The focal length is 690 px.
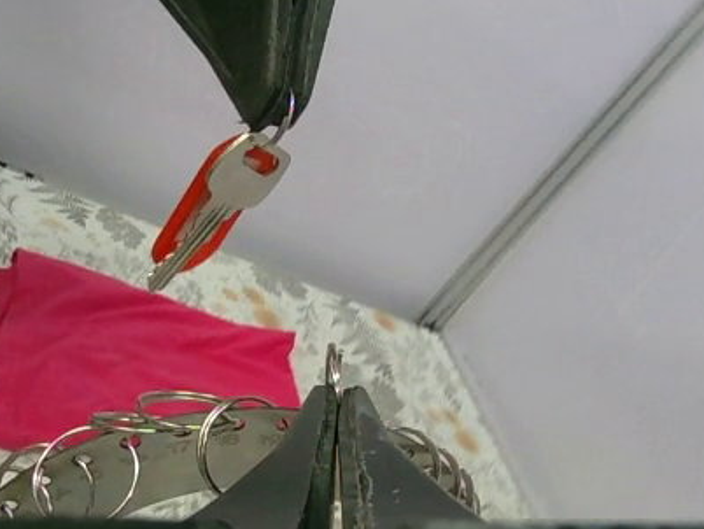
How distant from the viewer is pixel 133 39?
76.5 cm

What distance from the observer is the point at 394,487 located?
0.289 ft

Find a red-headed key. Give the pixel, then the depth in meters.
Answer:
(212, 207), 0.181 meters

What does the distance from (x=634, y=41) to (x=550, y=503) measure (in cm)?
62.1

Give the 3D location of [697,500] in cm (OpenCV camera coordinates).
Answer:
(37.4, 25.5, 72.4)

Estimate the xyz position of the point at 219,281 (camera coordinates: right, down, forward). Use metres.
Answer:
(-0.158, 0.021, 0.820)

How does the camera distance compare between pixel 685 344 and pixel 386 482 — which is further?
pixel 685 344

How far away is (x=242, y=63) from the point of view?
17.3 centimetres

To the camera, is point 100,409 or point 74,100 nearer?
point 100,409

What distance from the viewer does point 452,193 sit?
39.90 inches

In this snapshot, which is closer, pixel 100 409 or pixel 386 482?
pixel 386 482

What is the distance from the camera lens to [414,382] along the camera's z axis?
0.917m

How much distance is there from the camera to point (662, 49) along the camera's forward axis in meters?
0.949

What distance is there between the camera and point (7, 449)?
0.473 m

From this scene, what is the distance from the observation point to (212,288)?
79.6 cm

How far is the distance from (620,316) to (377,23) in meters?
0.474

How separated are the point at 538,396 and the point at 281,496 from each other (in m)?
0.908

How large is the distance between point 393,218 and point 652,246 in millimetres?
352
